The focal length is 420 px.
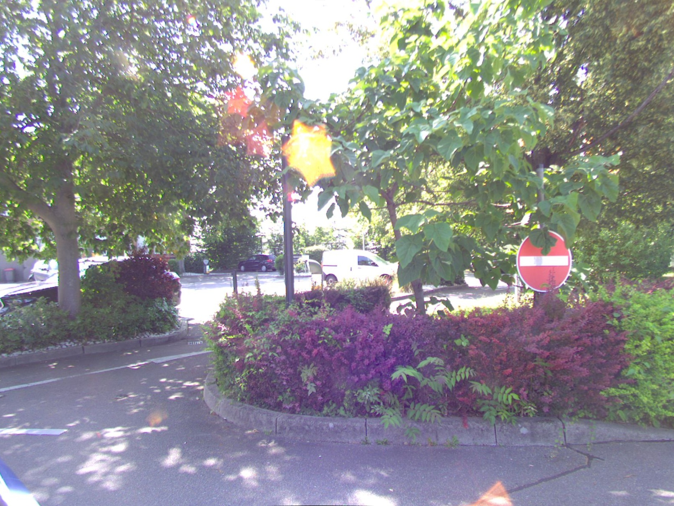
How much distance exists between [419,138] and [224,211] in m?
4.97

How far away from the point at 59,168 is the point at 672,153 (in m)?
10.5

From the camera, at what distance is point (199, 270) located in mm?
35568

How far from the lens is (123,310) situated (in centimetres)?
866

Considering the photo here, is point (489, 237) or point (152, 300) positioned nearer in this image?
point (489, 237)

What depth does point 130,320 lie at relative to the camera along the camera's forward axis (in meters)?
8.28

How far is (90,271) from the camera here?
895 cm

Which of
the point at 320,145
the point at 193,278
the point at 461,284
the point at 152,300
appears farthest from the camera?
the point at 193,278

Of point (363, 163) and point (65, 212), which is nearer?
point (363, 163)

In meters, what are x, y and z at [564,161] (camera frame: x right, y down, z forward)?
(2.53, -0.99, 4.77)

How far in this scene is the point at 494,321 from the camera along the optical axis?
24.9ft

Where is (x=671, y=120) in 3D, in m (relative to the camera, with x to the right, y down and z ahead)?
(5.01, -1.93, 6.47)

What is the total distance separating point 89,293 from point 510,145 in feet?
27.8

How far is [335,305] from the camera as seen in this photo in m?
7.08

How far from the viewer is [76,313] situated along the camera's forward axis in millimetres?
8182

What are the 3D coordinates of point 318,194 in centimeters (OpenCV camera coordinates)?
(-16, -49, 359)

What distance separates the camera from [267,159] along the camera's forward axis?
28.3 feet

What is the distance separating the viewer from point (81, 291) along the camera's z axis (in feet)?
28.7

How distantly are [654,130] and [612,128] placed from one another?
0.50m

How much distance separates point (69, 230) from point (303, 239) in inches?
1390

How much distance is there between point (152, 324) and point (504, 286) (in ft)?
24.3

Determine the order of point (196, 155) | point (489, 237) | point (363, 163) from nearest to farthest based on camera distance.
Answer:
point (363, 163), point (196, 155), point (489, 237)

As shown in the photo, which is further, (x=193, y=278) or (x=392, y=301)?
(x=193, y=278)
